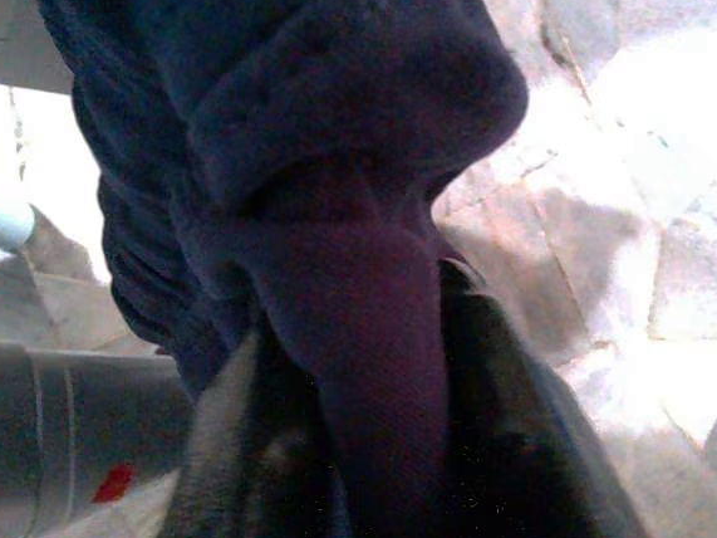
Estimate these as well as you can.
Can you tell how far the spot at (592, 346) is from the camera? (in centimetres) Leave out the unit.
69.6
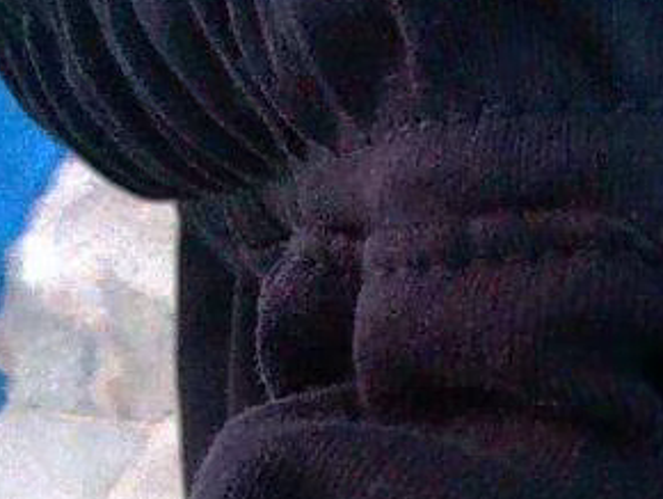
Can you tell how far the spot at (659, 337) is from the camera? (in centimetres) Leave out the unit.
5.9
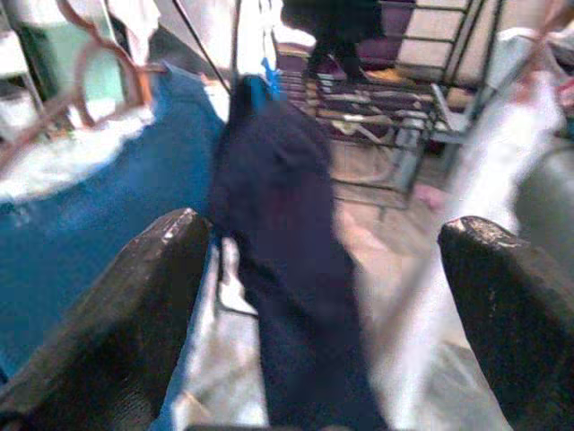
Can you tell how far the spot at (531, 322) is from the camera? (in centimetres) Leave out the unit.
6.5
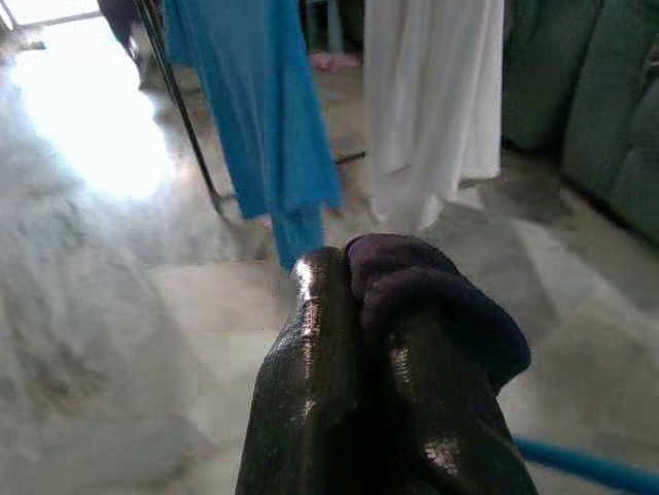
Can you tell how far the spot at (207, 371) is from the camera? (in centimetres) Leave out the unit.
82.3
